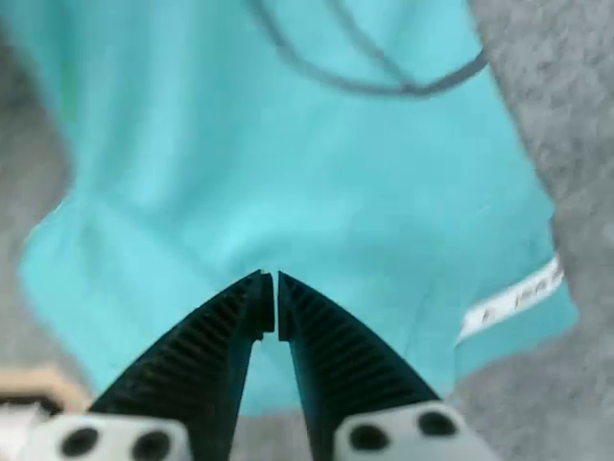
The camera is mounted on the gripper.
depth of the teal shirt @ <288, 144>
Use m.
About 0.164 m
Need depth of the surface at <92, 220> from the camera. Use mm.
About 178 mm
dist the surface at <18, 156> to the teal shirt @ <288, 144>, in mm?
About 103 mm
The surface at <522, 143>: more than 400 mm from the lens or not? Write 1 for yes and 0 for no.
0
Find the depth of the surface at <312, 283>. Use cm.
About 18.8 cm
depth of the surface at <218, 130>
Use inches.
About 6.4 in
